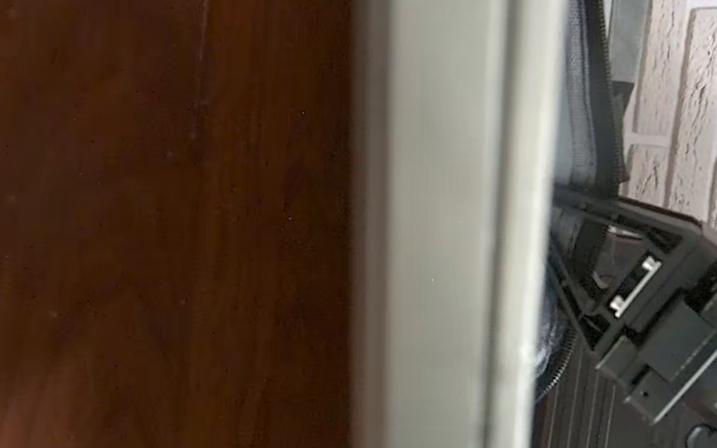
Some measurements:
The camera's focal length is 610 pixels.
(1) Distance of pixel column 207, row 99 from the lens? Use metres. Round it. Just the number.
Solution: 0.14
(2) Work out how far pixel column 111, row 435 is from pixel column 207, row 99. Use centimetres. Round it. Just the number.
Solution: 7
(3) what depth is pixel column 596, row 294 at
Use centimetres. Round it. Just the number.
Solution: 26
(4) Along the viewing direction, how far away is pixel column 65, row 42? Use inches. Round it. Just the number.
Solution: 4
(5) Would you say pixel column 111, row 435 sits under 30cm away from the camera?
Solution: yes
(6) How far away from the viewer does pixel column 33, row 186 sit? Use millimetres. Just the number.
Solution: 108
